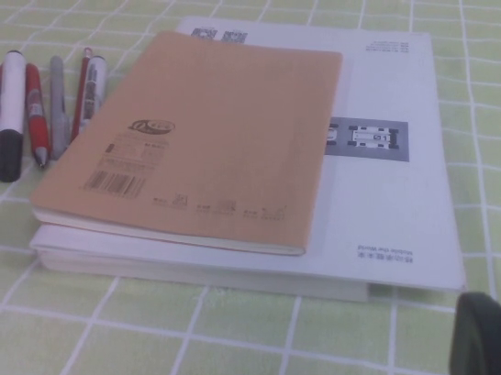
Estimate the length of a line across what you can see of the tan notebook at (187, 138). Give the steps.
Real span ~ 13.9 cm
Opposite edges: (89, 125), (322, 156)
Span in the image = sqrt((322 - 89)**2 + (156 - 125)**2) = 235 px
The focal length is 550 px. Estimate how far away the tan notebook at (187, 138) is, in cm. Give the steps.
Depth = focal length * real span / span in the image = 550 * 13.9 / 235 = 32.5 cm
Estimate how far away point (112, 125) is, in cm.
33.3
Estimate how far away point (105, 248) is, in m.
0.275
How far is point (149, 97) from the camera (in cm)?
35.9
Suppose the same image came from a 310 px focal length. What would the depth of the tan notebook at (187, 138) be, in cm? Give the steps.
Depth = focal length * real span / span in the image = 310 * 13.9 / 235 = 18.3 cm
